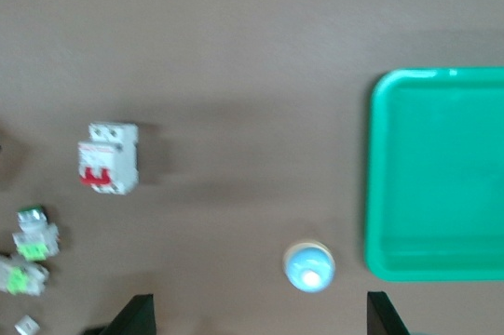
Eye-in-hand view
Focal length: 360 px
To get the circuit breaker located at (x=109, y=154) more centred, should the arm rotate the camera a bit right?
no
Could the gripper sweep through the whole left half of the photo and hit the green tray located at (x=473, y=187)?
no
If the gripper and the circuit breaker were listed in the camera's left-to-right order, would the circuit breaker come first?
yes
